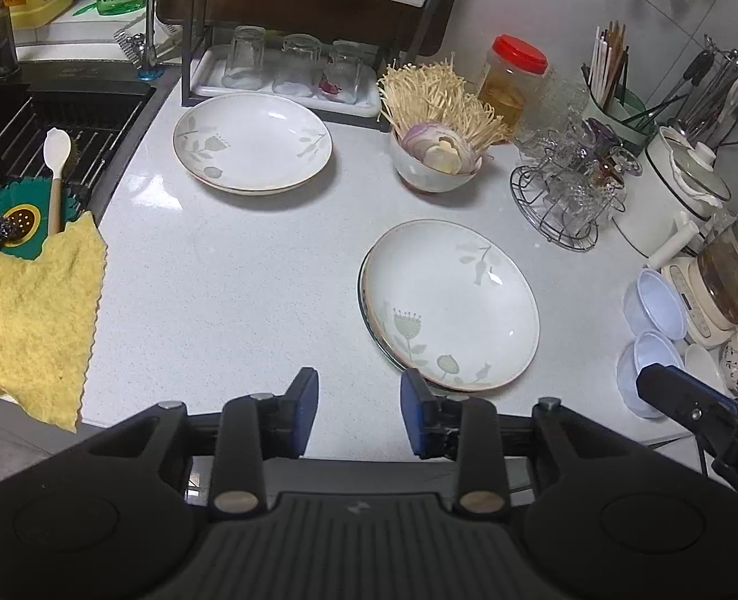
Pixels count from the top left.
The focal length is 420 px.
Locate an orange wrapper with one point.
Not in the image
Quick sanity check: the yellow cloth more than 20 cm out from the camera? Write 1 for yes and 0 for no.
1
Point to a sink.
x=27, y=154
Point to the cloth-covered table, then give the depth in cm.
Not found
The jar near x=512, y=79 or the surface at x=13, y=258: which one is farther away from the camera?
The jar near x=512, y=79
